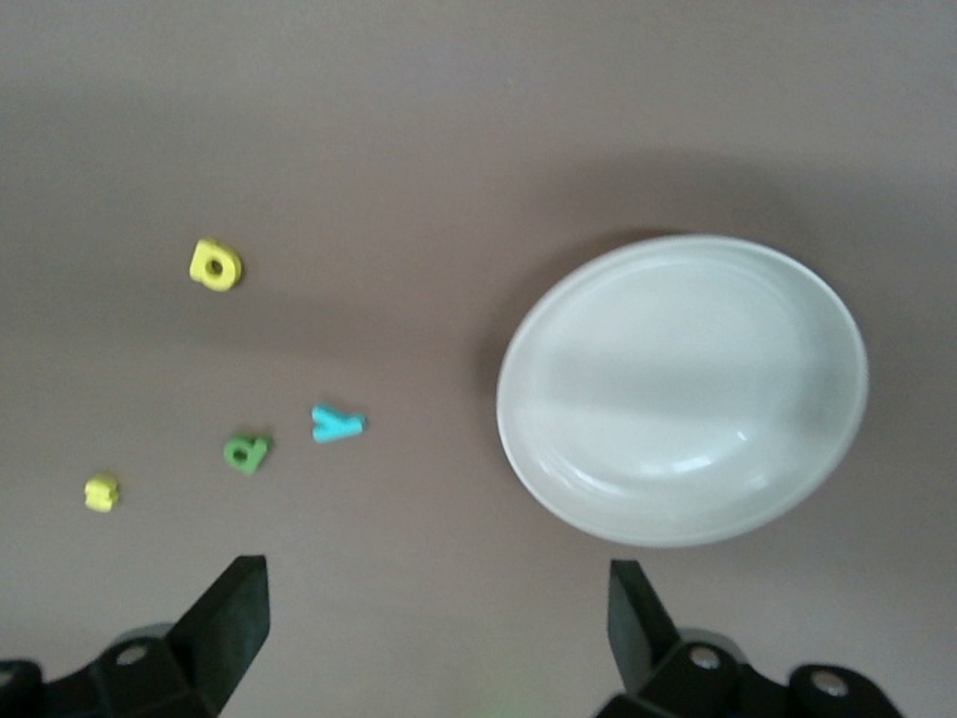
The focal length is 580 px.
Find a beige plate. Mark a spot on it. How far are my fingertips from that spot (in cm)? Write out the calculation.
Where the fingertips would meet: at (444, 572), depth ~ 16.4 cm
Beige plate: at (684, 386), depth ~ 33.7 cm
Ahead = object depth - fingertip depth = 33.7 - 16.4 = 17.3 cm
Right of the fingertips ~ 12.8 cm
Down from the fingertips ~ -4.5 cm
Distance = sqrt(ahead**2 + right**2 + down**2) = sqrt(17.3**2 + 12.8**2 + (-4.5)**2) = 22.0 cm
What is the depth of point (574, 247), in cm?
30.9
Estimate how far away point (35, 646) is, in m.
0.52
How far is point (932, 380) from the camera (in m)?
0.33
